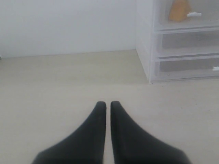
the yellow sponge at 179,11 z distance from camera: 398 mm.
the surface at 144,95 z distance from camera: 442 mm.
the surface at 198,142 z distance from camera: 317 mm.
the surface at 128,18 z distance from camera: 621 mm.
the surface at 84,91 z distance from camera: 465 mm.
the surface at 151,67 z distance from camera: 464 mm.
